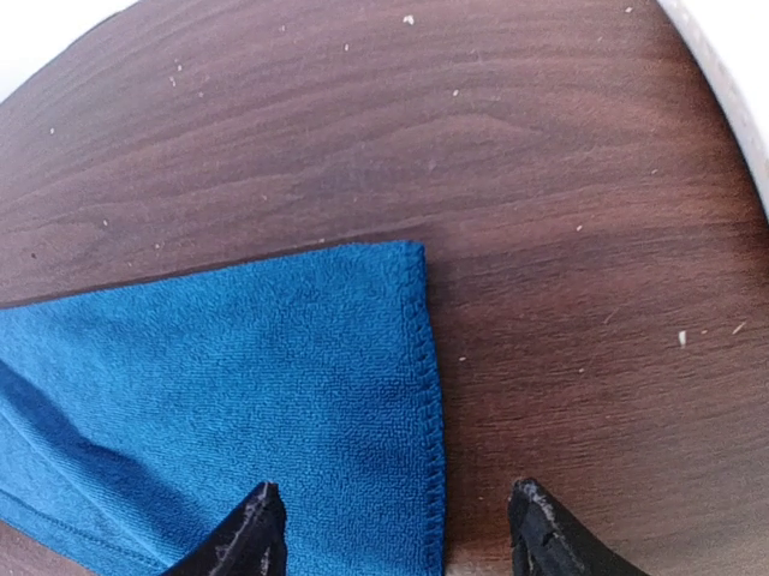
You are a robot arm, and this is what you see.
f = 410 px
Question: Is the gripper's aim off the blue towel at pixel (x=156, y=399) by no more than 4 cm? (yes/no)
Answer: no

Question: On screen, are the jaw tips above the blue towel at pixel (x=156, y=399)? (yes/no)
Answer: no

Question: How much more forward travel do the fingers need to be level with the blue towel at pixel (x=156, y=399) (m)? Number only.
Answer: 0.046

